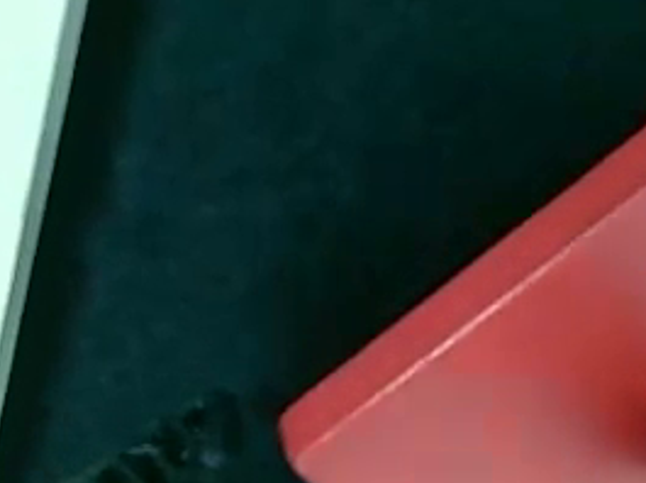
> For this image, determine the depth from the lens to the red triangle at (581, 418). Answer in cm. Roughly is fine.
Approx. 12 cm.
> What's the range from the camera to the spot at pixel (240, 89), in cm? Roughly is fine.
Approx. 11 cm.
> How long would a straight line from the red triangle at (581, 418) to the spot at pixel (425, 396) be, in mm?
Approx. 17 mm.
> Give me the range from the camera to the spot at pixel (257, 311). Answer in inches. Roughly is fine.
Approx. 5 in.
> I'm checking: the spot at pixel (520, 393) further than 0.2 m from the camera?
Nope.
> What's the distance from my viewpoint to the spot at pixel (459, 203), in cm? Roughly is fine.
Approx. 11 cm.
